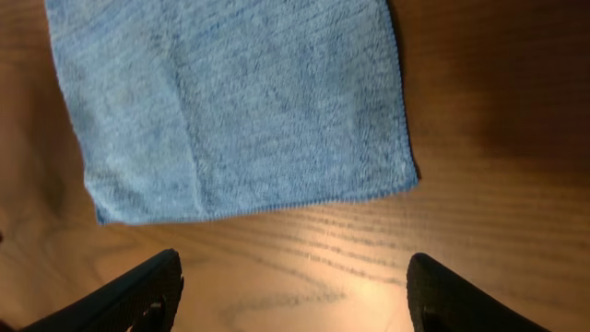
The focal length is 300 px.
Operator: In gripper terms, how much left/right and up/down until the tool tip points at the cloth at (234, 100) (m)? Just the number. Positive means left and down.
Robot: 0.038, -0.028
Operator: how far do the fingers have to go forward to get to the cloth at (234, 100)
Give it in m. Just the number.
Robot: 0.121
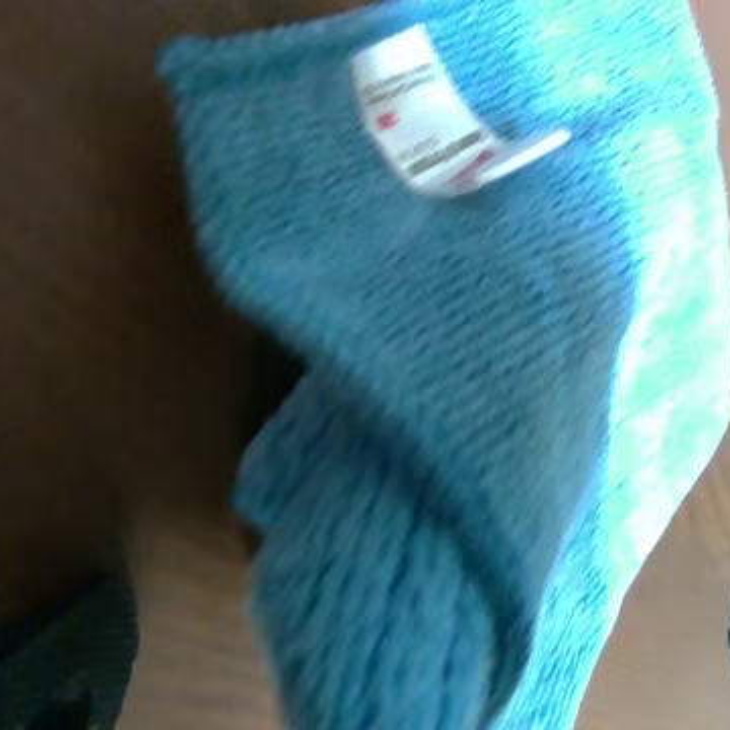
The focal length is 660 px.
Operator: In gripper terms, how much left/right and up/down until the tool tip points at the fuzzy blue cloth at (475, 463) (m)? Just the number. Positive means left and down.
Robot: -0.008, -0.028
